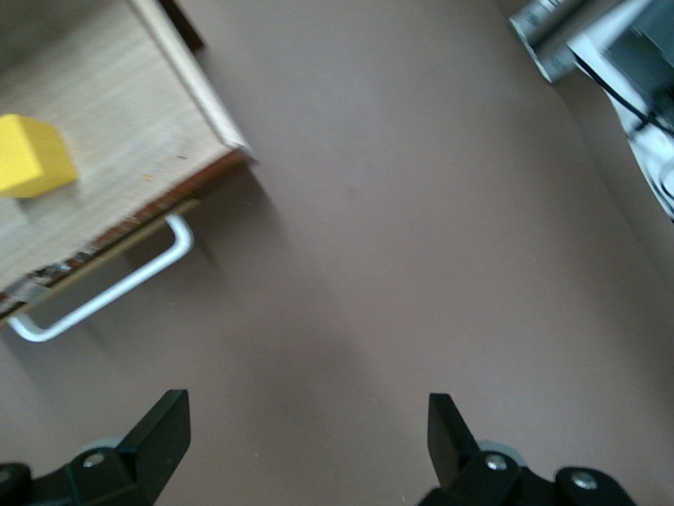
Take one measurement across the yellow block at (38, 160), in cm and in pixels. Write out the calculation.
True size ≈ 6.0 cm
Edges: (38, 120), (38, 194)
Apparent size = 194 - 120 = 74 px
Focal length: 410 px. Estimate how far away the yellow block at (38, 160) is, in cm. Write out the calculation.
Distance from the camera = focal length * true size / apparent size = 410 * 6.0 / 74 = 33.2 cm
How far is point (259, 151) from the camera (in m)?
0.47
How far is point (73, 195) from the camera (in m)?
0.36
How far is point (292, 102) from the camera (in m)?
0.47
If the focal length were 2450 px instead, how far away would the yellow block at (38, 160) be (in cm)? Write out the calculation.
Distance from the camera = focal length * true size / apparent size = 2450 * 6.0 / 74 = 198.6 cm
